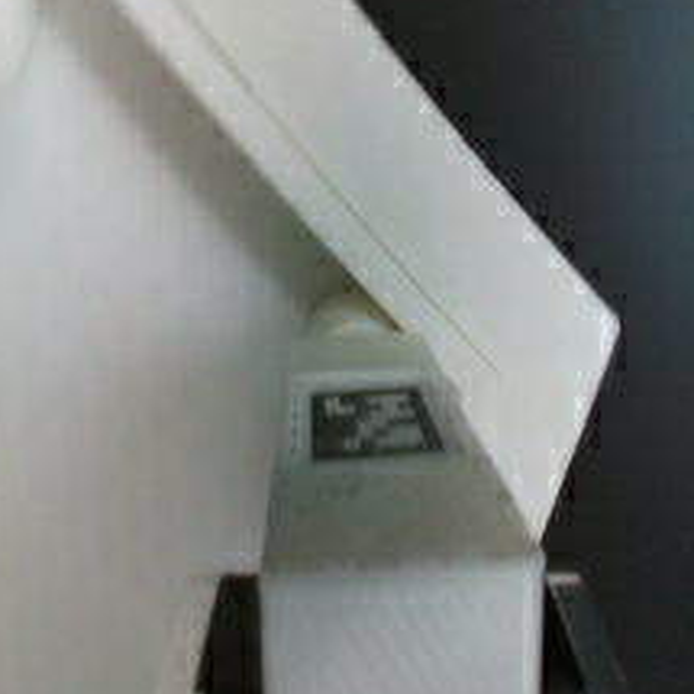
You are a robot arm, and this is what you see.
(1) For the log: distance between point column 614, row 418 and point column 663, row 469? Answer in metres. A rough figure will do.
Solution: 0.02 m
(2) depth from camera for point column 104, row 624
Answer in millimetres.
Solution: 153 mm
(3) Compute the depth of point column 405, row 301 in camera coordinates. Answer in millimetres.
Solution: 117 mm
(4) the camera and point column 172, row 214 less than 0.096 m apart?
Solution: No
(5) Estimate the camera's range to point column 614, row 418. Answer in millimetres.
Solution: 150 mm
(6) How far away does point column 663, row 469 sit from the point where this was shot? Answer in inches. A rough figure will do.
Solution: 6 in
